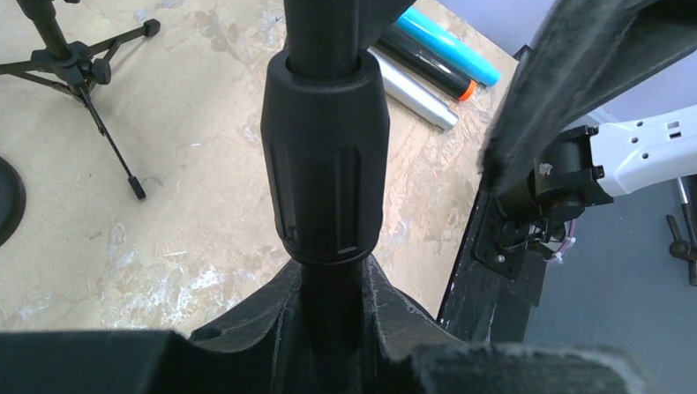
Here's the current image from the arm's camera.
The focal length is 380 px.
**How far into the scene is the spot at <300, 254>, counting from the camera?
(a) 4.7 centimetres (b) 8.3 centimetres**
(b)

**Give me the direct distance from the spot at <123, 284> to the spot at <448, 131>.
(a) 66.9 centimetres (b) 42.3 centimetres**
(b)

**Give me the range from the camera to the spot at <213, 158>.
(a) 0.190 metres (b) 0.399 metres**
(b)

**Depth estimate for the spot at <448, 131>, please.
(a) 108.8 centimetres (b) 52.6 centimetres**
(b)

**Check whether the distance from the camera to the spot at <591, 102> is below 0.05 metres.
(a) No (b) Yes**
(a)

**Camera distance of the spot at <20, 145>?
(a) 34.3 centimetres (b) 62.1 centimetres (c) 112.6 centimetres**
(a)

